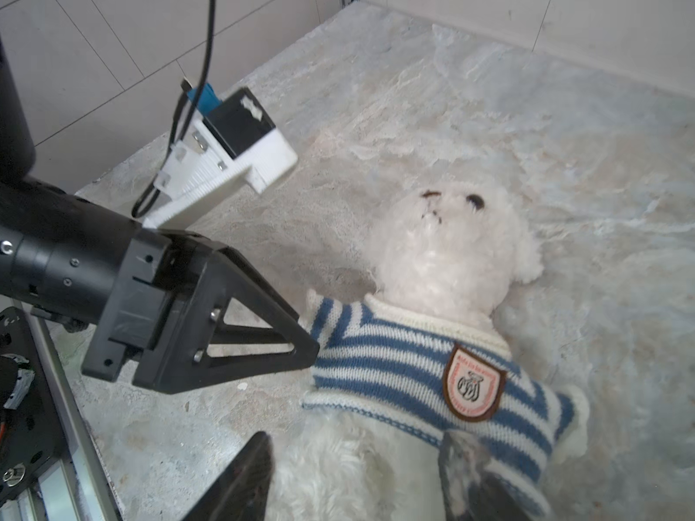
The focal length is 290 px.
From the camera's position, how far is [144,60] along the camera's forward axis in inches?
19.63

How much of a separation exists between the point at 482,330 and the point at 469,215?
0.074m

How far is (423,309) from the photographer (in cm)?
19.1

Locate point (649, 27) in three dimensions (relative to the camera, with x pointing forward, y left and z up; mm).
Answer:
(381, -372, 267)

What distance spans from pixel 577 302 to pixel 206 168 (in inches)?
12.24

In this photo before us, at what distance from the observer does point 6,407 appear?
273mm

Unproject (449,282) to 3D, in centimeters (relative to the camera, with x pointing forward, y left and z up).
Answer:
(19.6, -6.8, -1.5)

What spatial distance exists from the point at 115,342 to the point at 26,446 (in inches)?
10.49

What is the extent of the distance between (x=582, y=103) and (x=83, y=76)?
69.6 cm

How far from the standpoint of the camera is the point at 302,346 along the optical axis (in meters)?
0.168

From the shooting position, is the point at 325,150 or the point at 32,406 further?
the point at 325,150

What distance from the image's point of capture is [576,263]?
0.280m

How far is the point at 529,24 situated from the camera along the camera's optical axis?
1.534 ft

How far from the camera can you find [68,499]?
24.3 cm

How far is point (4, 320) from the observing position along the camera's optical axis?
0.339 m

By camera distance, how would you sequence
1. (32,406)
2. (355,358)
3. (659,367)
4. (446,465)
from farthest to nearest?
(32,406) → (659,367) → (355,358) → (446,465)

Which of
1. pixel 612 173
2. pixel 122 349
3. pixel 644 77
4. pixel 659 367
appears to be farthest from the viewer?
pixel 644 77

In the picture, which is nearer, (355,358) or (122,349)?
(122,349)

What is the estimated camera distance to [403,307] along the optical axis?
0.194m

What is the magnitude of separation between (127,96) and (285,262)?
1.382 ft

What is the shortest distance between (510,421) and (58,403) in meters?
0.402

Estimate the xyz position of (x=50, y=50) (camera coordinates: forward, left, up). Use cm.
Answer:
(42.6, 40.3, 26.7)

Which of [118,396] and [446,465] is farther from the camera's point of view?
[118,396]
